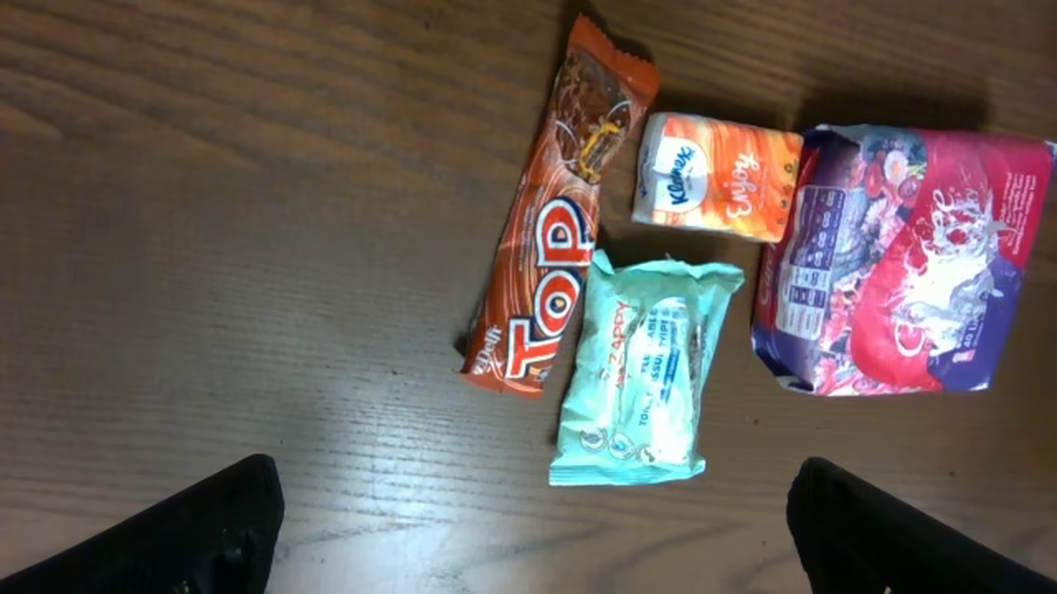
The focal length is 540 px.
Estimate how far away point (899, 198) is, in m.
0.239
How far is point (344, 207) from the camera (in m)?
0.247
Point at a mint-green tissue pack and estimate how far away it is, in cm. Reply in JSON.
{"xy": [654, 304], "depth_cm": 25.5}
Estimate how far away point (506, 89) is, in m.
0.248
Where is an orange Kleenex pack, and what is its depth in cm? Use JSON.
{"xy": [717, 165], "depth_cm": 24.6}
